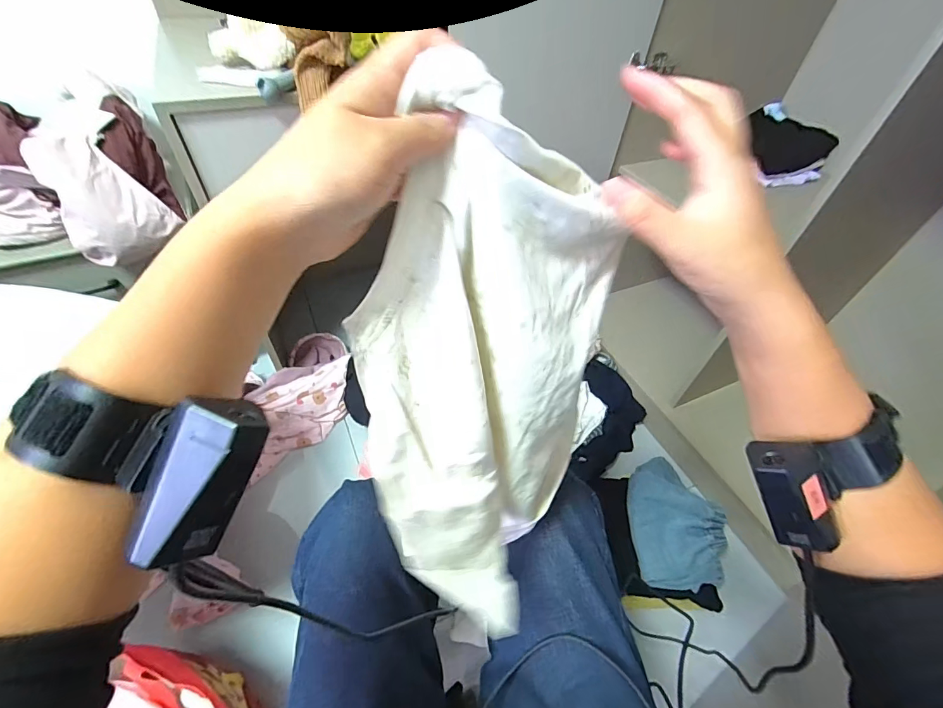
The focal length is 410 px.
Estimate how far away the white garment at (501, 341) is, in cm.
30.1
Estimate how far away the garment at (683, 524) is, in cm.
90.6
